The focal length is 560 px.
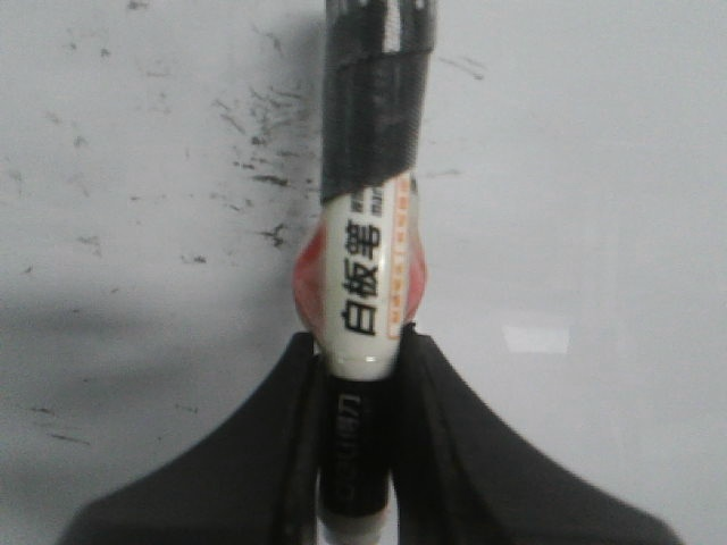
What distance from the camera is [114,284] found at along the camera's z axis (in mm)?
162

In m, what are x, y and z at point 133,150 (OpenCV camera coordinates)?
(-0.059, -0.025, 0.144)

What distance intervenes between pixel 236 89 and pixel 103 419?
0.122 meters

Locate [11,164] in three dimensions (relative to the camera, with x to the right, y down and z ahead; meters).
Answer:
(-0.091, -0.021, 0.145)

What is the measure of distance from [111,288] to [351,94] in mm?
104

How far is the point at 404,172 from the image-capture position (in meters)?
0.102

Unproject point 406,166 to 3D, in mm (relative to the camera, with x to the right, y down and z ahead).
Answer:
(8, -15, 102)

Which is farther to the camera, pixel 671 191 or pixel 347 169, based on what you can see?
pixel 671 191

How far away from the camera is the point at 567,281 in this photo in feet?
0.540

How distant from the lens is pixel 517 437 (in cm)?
8.3

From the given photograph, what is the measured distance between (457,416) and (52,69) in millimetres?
122

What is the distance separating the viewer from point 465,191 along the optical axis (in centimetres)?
15.1

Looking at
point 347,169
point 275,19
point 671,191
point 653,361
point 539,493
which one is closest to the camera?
point 539,493

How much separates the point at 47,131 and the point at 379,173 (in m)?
0.094

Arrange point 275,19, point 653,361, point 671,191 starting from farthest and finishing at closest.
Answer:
point 653,361, point 671,191, point 275,19

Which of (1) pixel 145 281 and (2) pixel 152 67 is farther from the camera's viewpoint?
(1) pixel 145 281

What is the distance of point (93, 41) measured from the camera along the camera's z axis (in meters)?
0.131

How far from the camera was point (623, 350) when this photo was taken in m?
0.177

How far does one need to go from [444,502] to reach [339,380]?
0.043 meters

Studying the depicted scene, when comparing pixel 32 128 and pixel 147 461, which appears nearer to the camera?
pixel 32 128

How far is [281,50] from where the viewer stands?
0.133 meters

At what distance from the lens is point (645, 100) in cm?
14.0

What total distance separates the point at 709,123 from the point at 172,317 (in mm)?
157
